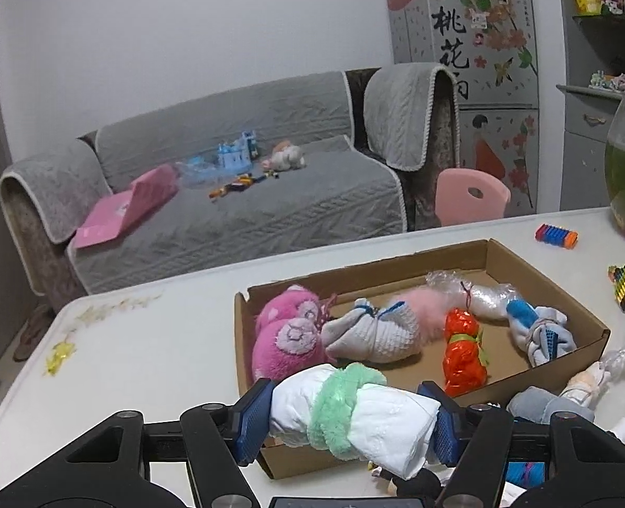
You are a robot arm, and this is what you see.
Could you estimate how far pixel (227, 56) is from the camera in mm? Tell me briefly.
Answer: About 1604mm.
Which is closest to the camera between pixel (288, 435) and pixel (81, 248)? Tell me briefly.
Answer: It's pixel (288, 435).
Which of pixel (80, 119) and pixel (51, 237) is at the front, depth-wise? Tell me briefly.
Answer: Pixel (51, 237).
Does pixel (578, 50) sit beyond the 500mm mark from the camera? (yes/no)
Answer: Yes
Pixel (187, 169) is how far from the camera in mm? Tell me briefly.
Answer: Maybe 1393mm.
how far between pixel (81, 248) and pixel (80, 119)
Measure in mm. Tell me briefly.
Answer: It comes to 853mm.
